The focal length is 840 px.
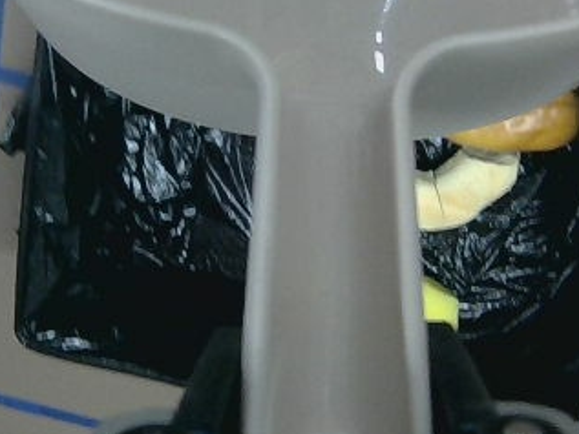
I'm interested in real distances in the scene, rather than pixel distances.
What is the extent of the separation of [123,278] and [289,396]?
359 mm

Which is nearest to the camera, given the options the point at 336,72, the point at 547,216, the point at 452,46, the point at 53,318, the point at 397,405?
the point at 397,405

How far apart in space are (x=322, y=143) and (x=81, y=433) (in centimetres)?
46.4

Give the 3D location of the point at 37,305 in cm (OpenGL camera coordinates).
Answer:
(-14.9, -5.2, -49.6)

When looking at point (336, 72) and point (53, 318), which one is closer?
point (336, 72)

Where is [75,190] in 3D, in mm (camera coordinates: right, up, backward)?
(-122, 15, -479)

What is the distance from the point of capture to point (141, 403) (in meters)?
0.55

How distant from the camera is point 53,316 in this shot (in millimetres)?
497

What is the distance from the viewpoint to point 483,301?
0.48 m

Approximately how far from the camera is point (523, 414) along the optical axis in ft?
0.37

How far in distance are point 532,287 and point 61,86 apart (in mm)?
284

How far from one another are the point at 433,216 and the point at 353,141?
31.5 cm

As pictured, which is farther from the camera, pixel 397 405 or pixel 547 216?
pixel 547 216

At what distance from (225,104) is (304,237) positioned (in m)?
0.04

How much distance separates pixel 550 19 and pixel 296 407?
13.9 centimetres

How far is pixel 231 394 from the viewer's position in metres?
0.13

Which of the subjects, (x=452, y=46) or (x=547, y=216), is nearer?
(x=452, y=46)

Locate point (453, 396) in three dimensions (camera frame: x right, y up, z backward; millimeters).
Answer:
(24, -26, -125)

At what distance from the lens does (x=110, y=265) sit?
0.49 m

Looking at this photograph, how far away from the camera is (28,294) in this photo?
49.5 centimetres

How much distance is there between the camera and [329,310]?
15.2cm

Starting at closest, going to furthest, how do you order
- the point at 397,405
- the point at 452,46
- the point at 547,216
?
the point at 397,405
the point at 452,46
the point at 547,216

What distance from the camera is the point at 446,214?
1.544ft
